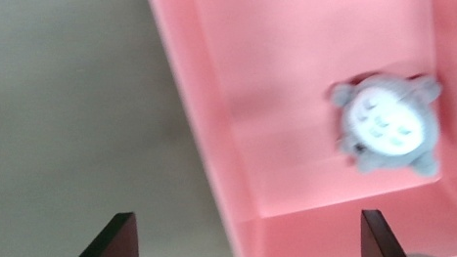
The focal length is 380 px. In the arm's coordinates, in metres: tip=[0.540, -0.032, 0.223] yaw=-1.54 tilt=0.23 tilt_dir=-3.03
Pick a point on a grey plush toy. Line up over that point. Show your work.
Grey plush toy: pixel (390, 127)
Where the gripper would land: (256, 63)
Offset right in the image ≈ 0.118 m
Offset up in the image ≈ -0.041 m
Image right, in the arm's axes = (cos(yaw), sin(yaw)) = (cos(-1.54), sin(-1.54)) = (0.031, -1.000)
Image up, in the arm's axes = (-sin(yaw), cos(yaw)) = (1.000, 0.031)
Move = offset right * image right + offset up * image up = 0.118 * (0.031, -1.000) + (-0.041) * (1.000, 0.031) = (-0.037, -0.119) m
New position = tip + move = (0.540, -0.032) + (-0.037, -0.119) = (0.503, -0.151) m
Distance to move = sqrt((-0.037)^2 + (-0.119)^2) = 0.125 m
Lined up to begin with (within 0.02 m)? 0.125 >= 0.02, so no
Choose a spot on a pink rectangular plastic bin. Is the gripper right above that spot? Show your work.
Pink rectangular plastic bin: pixel (273, 15)
Where the gripper would land: (256, 63)
Offset right in the image ≈ 0.018 m
Offset up in the image ≈ 0.048 m
Image right, in the arm's axes = (cos(yaw), sin(yaw)) = (cos(-1.54), sin(-1.54)) = (0.031, -1.000)
Image up, in the arm's axes = (-sin(yaw), cos(yaw)) = (1.000, 0.031)
Move = offset right * image right + offset up * image up = 0.018 * (0.031, -1.000) + 0.048 * (1.000, 0.031) = (0.049, -0.017) m
New position = tip + move = (0.540, -0.032) + (0.049, -0.017) = (0.589, -0.049) m
Distance to move = sqrt(0.049^2 + (-0.017)^2) = 0.052 m
Lined up (within 0.02 m)? 0.052 >= 0.02, so no
